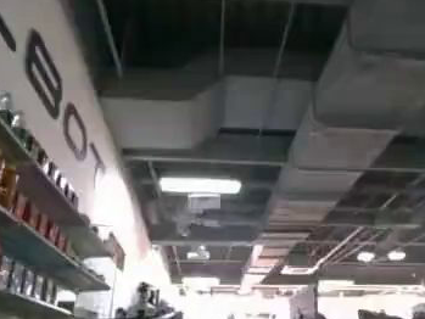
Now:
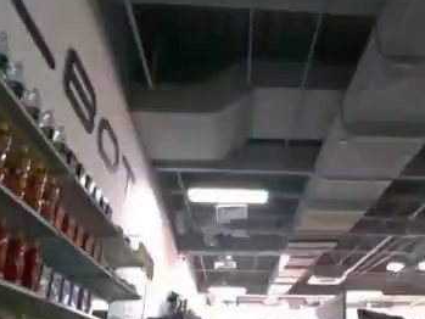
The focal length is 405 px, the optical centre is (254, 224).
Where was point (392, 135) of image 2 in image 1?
[362, 127]
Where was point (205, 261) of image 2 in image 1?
[178, 251]
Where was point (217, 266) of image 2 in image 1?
[190, 256]
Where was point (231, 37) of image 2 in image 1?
[203, 23]
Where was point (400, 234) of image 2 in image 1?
[370, 224]
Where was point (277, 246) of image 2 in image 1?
[250, 236]
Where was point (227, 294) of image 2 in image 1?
[200, 284]
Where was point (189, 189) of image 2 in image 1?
[161, 178]
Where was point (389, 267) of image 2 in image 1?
[360, 257]
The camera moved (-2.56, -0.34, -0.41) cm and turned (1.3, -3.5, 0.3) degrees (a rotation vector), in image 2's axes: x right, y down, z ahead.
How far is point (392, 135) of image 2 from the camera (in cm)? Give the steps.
In image 1: (362, 127)
Lens distortion: small
Without the rotation = (362, 127) rotated by (-1.3, 3.5, -0.3) degrees = (388, 134)
Parallax in x = 388 - 392 = -4 px, too small to triangulate
Depth ≈ 220.3 cm
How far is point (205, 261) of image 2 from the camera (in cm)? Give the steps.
In image 1: (178, 251)
Lens distortion: small
Without the rotation = (178, 251) rotated by (-1.3, 3.5, -0.3) degrees = (203, 260)
Parallax in x = 203 - 205 = -2 px, too small to triangulate
Depth ≈ 396.8 cm
